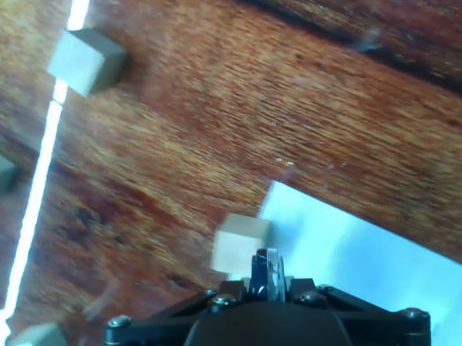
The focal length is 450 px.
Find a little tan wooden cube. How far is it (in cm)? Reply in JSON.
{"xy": [244, 231], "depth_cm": 29.9}
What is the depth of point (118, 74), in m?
0.306
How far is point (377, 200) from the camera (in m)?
0.302
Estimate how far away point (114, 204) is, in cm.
33.7
